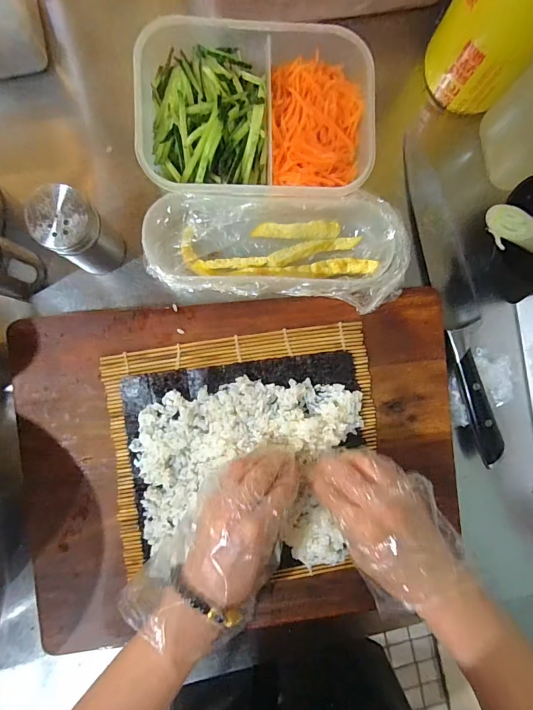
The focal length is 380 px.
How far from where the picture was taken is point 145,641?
0.879 feet

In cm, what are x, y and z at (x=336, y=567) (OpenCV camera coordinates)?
(6.4, 19.6, 34.2)

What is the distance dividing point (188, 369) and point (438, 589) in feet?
0.861

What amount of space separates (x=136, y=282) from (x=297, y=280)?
0.152 meters

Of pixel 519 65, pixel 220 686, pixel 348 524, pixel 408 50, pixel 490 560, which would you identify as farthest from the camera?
pixel 490 560

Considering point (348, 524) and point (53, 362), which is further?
point (53, 362)

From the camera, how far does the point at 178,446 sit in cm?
33.7

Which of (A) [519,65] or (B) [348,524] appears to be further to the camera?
(A) [519,65]

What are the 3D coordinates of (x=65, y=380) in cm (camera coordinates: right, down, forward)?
(-17.7, 2.3, 34.5)

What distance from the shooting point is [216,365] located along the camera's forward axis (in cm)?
34.8

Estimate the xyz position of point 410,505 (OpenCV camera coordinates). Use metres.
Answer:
(0.109, 0.114, 0.280)

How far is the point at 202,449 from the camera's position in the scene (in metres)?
0.340

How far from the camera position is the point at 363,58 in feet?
1.125

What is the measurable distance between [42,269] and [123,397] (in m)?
0.141

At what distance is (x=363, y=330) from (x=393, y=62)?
0.923 feet

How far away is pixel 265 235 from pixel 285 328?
0.308ft

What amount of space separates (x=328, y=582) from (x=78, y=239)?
0.365 metres

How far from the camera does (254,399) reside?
13.44 inches

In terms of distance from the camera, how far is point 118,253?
365 millimetres

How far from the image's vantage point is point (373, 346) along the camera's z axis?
14.12 inches

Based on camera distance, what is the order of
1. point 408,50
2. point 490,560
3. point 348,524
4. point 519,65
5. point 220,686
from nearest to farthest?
point 348,524
point 519,65
point 408,50
point 220,686
point 490,560

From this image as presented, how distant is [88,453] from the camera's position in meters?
0.344
